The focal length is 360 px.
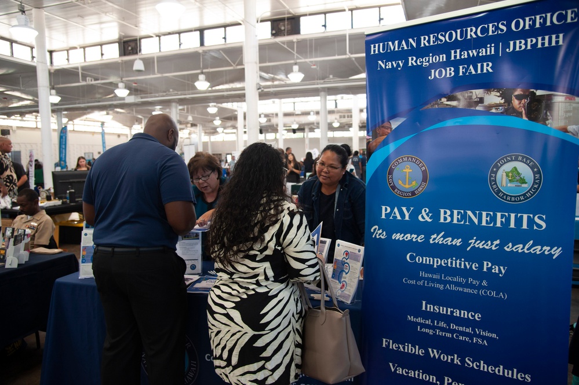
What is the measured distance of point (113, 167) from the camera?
1626 millimetres

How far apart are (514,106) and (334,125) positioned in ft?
77.8

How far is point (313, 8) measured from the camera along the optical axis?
973 cm

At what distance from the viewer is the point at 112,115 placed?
916 inches

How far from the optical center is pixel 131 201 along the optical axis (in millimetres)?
1572

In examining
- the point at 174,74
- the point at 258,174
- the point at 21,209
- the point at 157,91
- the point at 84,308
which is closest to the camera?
the point at 258,174

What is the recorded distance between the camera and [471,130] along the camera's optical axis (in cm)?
154

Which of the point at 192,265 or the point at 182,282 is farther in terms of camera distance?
the point at 192,265

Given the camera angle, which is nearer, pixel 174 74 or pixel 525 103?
pixel 525 103

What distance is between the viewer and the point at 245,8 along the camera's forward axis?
8031 mm

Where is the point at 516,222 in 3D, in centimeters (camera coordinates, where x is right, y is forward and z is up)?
(93, 148, -12)

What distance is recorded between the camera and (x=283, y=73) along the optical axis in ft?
45.6

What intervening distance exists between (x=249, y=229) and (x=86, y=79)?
1724 cm

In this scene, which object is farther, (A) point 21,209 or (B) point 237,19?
(B) point 237,19

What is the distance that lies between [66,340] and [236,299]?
1.35 meters

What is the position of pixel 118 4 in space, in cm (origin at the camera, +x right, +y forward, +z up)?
(-422, 891, 465)

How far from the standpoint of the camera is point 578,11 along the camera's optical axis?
4.38 ft

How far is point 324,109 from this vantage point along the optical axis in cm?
1386

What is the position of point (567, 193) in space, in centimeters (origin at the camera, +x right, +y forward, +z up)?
(108, 140, 0)

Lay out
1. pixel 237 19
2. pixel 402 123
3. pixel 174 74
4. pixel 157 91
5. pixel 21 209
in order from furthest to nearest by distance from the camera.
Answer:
1. pixel 157 91
2. pixel 174 74
3. pixel 237 19
4. pixel 21 209
5. pixel 402 123

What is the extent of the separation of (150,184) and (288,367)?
3.15ft

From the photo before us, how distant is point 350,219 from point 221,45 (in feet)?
32.2

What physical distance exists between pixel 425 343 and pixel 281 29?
10.2 metres
